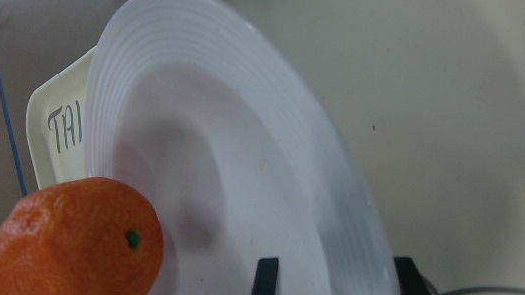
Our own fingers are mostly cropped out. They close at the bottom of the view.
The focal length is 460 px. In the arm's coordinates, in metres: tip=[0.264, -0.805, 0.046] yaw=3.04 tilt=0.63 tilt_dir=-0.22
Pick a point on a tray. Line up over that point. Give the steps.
Tray: pixel (476, 60)
Where the gripper would land: (333, 285)
Gap right in the image ≈ 0.038 m
Gap up in the image ≈ 0.077 m
Image right, in the arm's axes = (cos(yaw), sin(yaw)) = (cos(3.04), sin(3.04)) = (-0.995, 0.101)
Image up, in the arm's axes = (-sin(yaw), cos(yaw)) = (-0.101, -0.995)
Move = gap right * image right + gap up * image up = 0.038 * (-0.995, 0.101) + 0.077 * (-0.101, -0.995) = (-0.046, -0.073) m
New position = tip + move = (0.264, -0.805) + (-0.046, -0.073) = (0.218, -0.878) m
Distance to move = sqrt((-0.046)^2 + (-0.073)^2) = 0.086 m
Lined up already (within 0.02 m)? 0.086 >= 0.02, so no
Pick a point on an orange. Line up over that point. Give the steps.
Orange: pixel (77, 251)
Where the gripper would land: (333, 285)
Gap right in the image ≈ -0.117 m
Gap up in the image ≈ -0.002 m
Image right, in the arm's axes = (cos(yaw), sin(yaw)) = (cos(3.04), sin(3.04)) = (-0.995, 0.101)
Image up, in the arm's axes = (-sin(yaw), cos(yaw)) = (-0.101, -0.995)
Move = gap right * image right + gap up * image up = -0.117 * (-0.995, 0.101) + (-0.002) * (-0.101, -0.995) = (0.117, -0.010) m
New position = tip + move = (0.264, -0.805) + (0.117, -0.010) = (0.381, -0.815) m
Distance to move = sqrt(0.117^2 + (-0.010)^2) = 0.117 m
Lined up already (within 0.02 m)? 0.117 >= 0.02, so no
